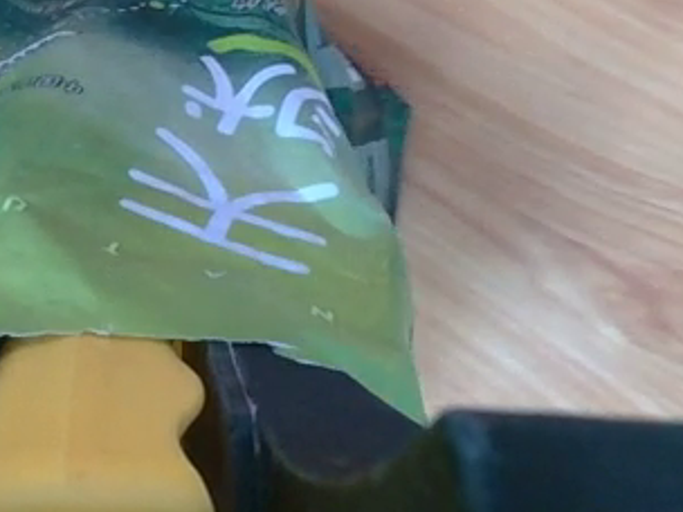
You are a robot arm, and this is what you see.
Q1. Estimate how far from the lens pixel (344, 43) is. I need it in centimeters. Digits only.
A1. 32.1

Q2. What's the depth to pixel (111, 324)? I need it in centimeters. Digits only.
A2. 10.7

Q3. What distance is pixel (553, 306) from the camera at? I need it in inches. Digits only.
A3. 13.0

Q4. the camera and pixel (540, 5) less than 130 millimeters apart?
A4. no

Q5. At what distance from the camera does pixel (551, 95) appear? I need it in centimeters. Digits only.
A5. 32.1

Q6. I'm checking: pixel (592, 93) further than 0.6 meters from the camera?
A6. no

